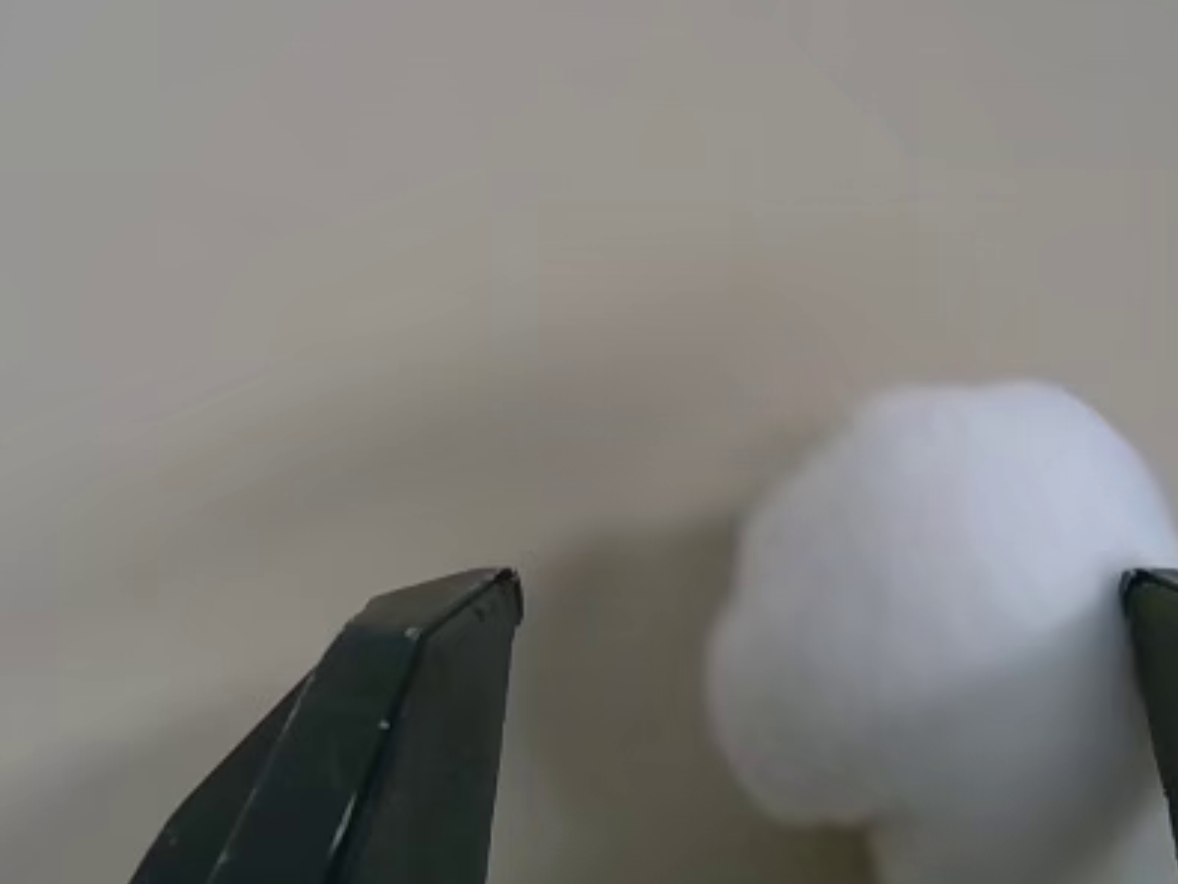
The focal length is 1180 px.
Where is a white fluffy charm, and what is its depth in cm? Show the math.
Position in the image: (923, 683)
Edges: (709, 687), (1134, 683)
Span in the image = √((1134 − 709)² + (687 − 683)²) = 425 px
True span ≈ 3.7 cm
Distance = focal length × true span / span in the image = 1180 × 3.7 / 425 = 10.3 cm
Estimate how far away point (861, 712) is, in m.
0.097
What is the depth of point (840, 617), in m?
0.099
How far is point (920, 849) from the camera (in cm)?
10.1
